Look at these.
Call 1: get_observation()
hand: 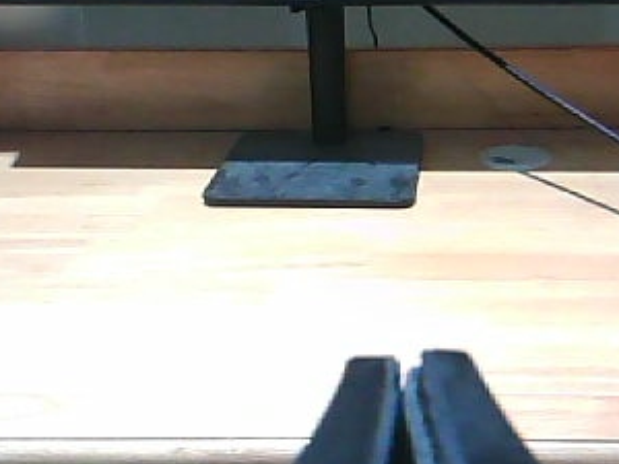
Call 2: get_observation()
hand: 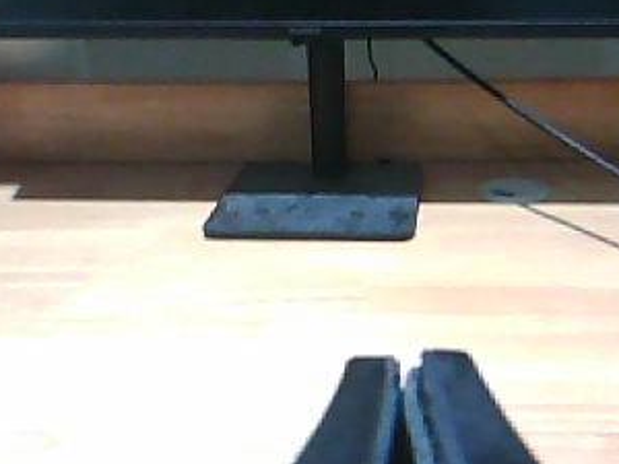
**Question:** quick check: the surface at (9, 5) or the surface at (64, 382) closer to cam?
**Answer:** surface at (64, 382)

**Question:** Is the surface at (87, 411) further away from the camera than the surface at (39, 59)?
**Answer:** no

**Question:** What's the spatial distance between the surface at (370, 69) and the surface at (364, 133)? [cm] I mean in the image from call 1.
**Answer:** 6.6

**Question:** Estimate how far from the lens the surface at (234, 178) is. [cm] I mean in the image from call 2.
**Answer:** 97.0

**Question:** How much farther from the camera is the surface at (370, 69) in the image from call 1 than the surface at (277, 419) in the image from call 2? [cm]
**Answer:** 39.5

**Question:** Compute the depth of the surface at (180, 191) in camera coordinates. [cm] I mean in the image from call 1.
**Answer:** 86.3

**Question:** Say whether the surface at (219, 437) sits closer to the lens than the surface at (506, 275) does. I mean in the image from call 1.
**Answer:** yes

